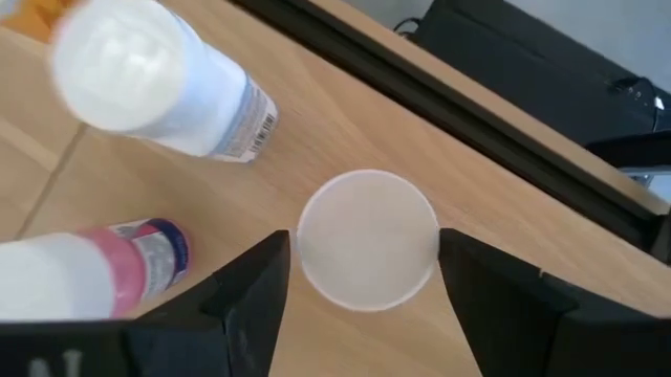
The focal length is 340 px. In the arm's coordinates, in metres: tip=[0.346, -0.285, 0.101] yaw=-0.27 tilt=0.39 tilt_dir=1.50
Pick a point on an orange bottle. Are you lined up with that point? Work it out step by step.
Orange bottle: pixel (367, 240)
Going straight down, the gripper lands at: (367, 245)
Gap right in the picture ~ 0.000 m
Gap up in the picture ~ 0.003 m
Picture right, in the arm's axes = (cos(yaw), sin(yaw)) = (cos(-0.27), sin(-0.27)) = (0.964, -0.267)
Picture up, in the arm's axes = (-sin(yaw), cos(yaw)) = (0.267, 0.964)
Move = gap right * picture right + gap up * picture up = 0.000 * (0.964, -0.267) + 0.003 * (0.267, 0.964) = (0.001, 0.003) m
Target = tip + move = (0.346, -0.285) + (0.001, 0.003) = (0.347, -0.282) m
Distance to move = sqrt(0.001**2 + 0.003**2) = 0.003 m
Lined up (within 0.02 m)? 0.003 < 0.02, so yes
